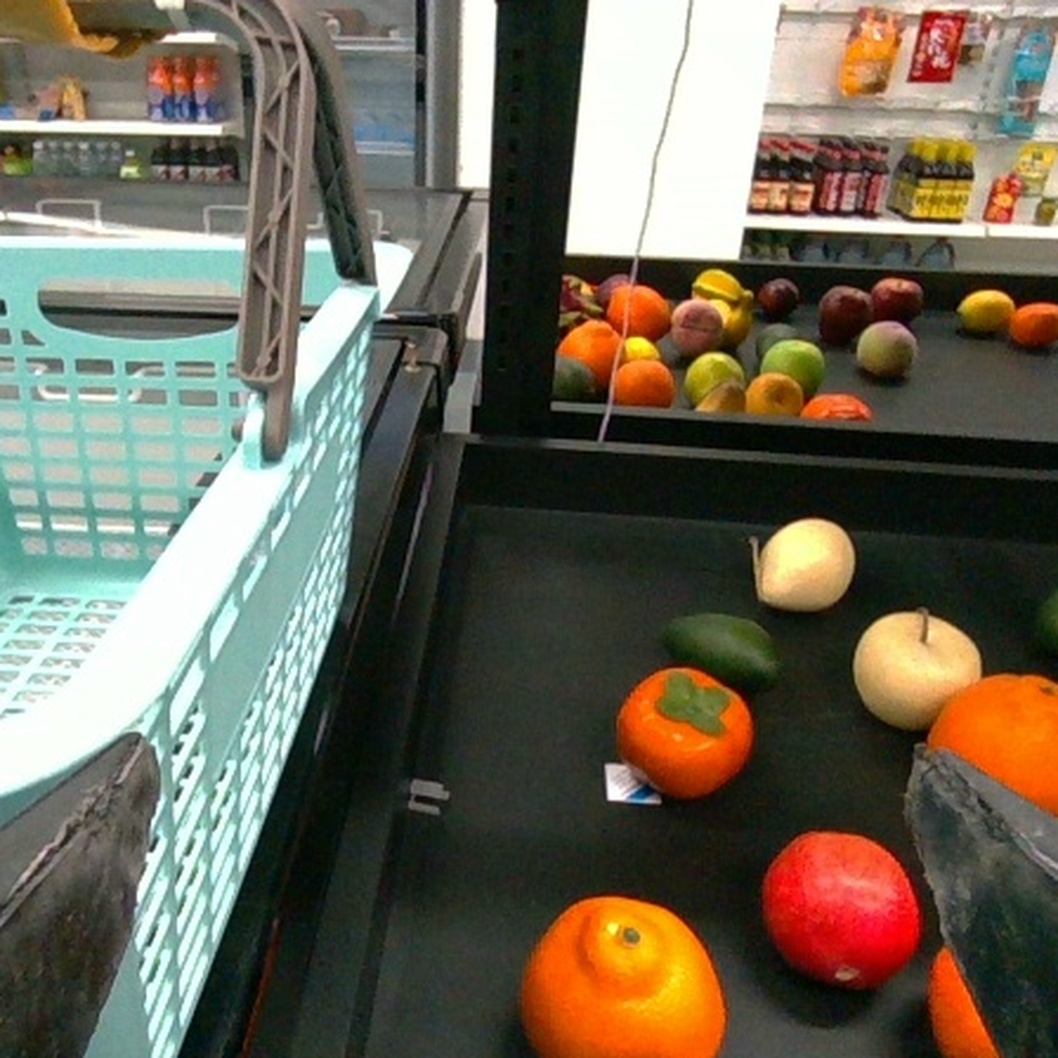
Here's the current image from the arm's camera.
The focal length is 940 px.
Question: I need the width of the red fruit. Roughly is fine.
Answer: 8 centimetres

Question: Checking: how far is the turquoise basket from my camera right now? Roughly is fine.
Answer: 52 centimetres

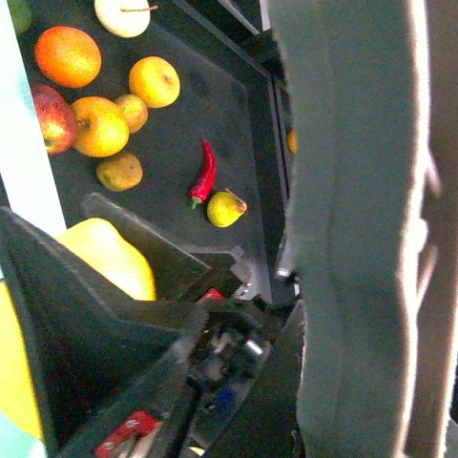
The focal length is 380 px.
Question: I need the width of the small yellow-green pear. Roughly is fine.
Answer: 7 centimetres

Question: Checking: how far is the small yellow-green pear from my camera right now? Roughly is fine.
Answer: 75 centimetres

